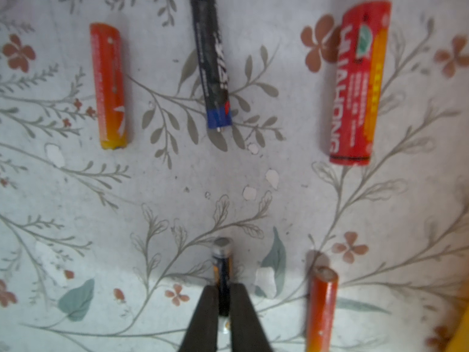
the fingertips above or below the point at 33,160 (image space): below
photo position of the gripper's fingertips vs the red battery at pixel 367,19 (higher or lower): lower
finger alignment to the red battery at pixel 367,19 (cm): 4.2 to the right / 10.1 up
